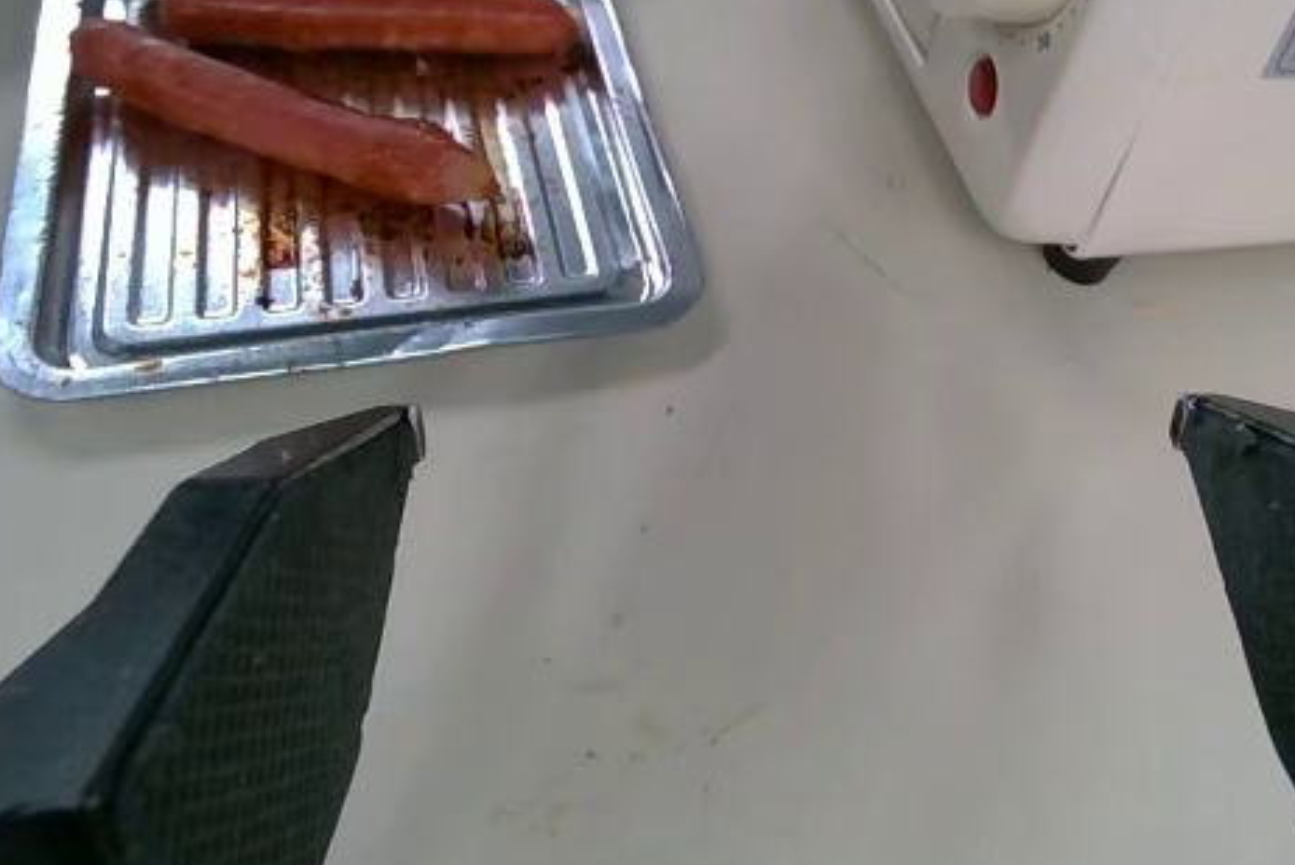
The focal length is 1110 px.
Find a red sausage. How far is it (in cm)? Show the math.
Position in the image: (398, 160)
Edge pixels: (73, 51), (496, 190)
Size in the image = sqrt((496 - 73)**2 + (190 - 51)**2) = 445 px
Actual size ~ 9.9 cm
Depth = focal length * actual size / size in the image = 1110 * 9.9 / 445 = 24.7 cm
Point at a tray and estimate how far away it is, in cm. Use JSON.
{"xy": [169, 258], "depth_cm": 23.1}
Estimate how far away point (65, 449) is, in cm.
20.8
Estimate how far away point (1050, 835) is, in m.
0.179
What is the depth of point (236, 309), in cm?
22.6
